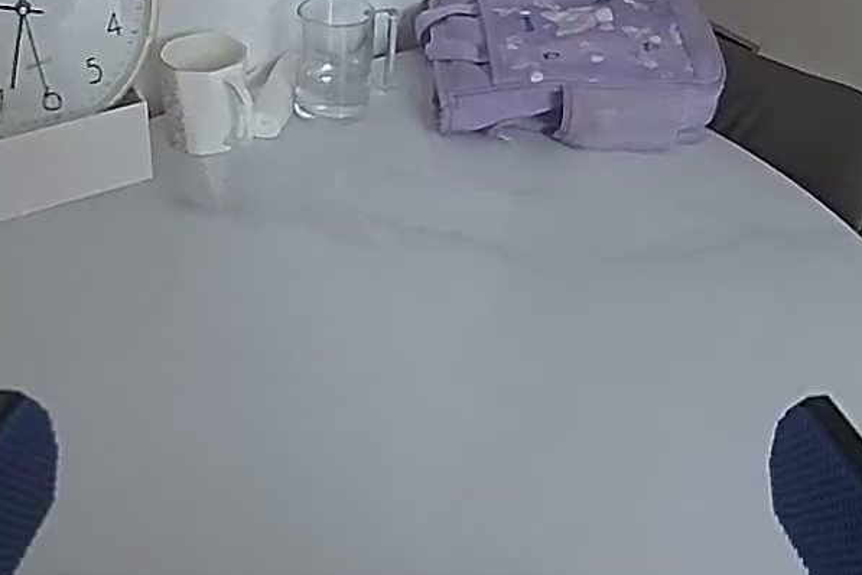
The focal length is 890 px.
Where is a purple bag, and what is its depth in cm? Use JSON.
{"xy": [571, 54], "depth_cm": 96.0}
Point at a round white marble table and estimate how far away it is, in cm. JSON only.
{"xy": [428, 386], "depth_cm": 65.5}
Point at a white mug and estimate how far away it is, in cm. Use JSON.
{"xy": [199, 93], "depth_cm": 84.3}
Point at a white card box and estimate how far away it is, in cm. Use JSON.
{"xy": [52, 169], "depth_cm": 76.5}
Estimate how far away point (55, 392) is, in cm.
60.4
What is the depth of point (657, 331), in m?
0.727
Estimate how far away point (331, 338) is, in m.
0.688
